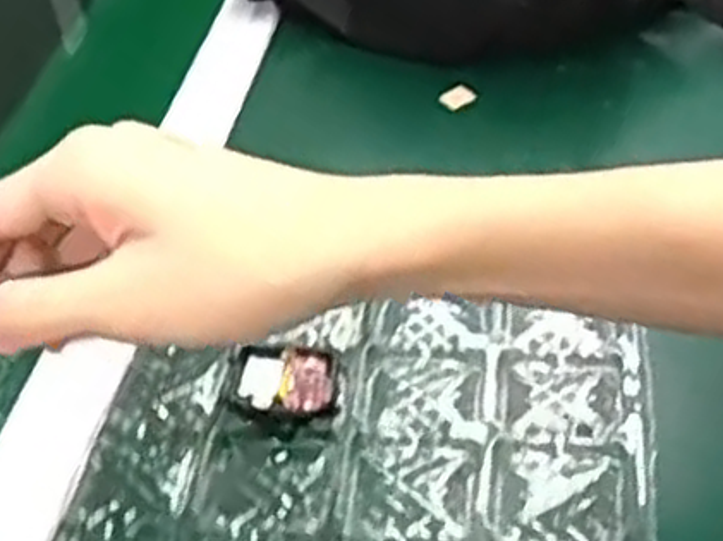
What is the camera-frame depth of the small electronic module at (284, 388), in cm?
50.5
